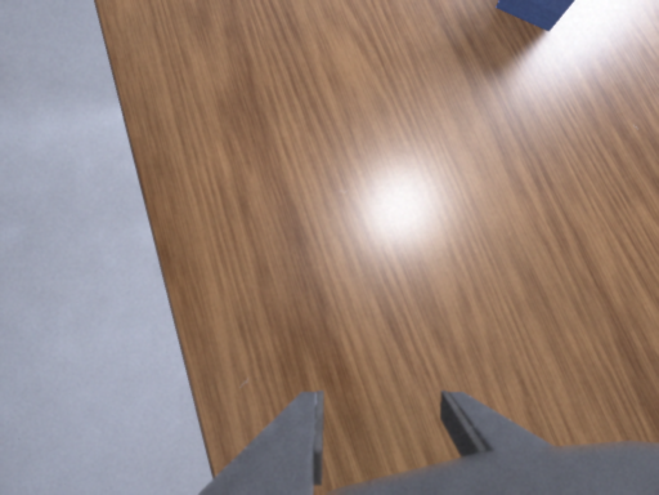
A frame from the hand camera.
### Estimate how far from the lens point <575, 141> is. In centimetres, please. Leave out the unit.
19.8

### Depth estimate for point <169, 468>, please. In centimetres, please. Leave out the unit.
90.8

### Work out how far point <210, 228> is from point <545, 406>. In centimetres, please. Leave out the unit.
18.2

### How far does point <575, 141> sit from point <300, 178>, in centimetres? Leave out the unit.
15.8

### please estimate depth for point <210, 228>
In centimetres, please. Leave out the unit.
17.3

